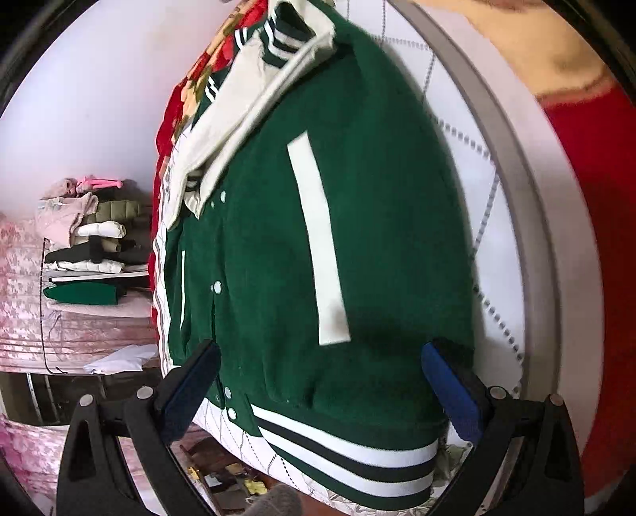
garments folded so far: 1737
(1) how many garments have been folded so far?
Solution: 1737 garments have been folded so far.
(2) Is the gap between the camera and the point at <387, 313> smaller than 8 inches?
Solution: yes
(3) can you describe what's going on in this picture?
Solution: a green jacket with white trim is laid out on a white ironing-board-like surface with a dotted pattern, with a black two-fingered gripper in front of it. off to the left there's a pile of folded clothes on a pink patterned cover. red patterned fabric shows around the edges of the surface.
(4) Could you figure out which of the point at <278, 389> and the green varsity jacket seen at <358, 245> is farther away?
Solution: the point at <278, 389>
(5) What distance separates the point at <375, 460> from the camera?
Solution: about 4.2 inches
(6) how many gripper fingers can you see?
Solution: two fingers
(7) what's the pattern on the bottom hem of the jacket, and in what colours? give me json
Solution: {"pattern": "stripes", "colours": ["white", "dark green"]}
